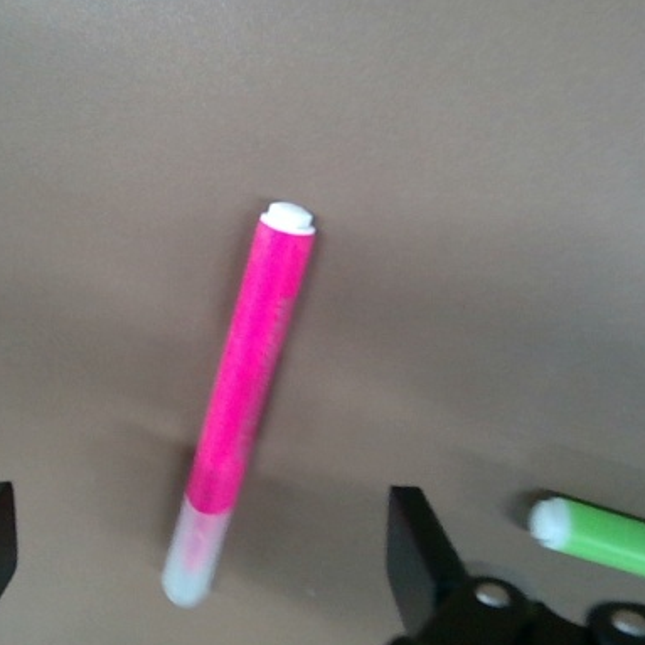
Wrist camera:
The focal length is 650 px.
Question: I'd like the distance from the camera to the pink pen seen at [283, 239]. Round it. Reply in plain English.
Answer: The pink pen seen at [283, 239] sits about 18 centimetres away.

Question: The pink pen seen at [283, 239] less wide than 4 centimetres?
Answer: Yes

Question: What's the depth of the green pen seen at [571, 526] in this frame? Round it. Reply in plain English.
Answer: That's 19 centimetres.

